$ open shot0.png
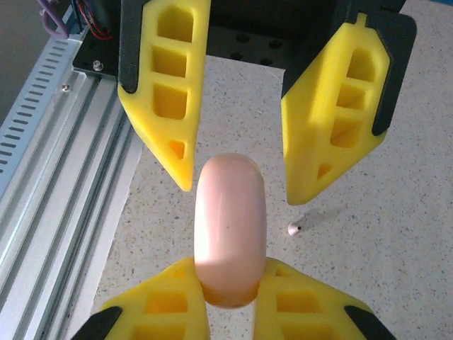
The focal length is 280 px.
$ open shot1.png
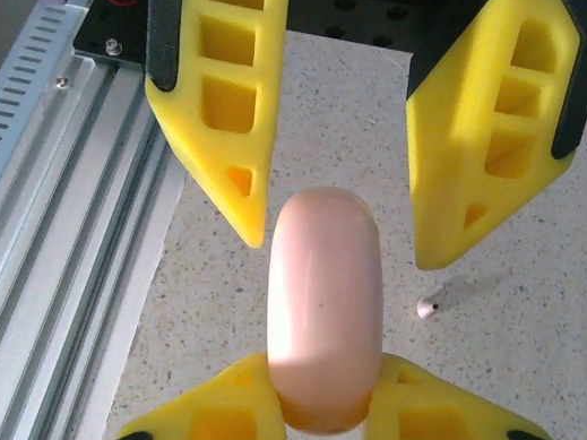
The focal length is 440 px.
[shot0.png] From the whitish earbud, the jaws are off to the left as seen in the photo.
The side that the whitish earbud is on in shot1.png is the right.
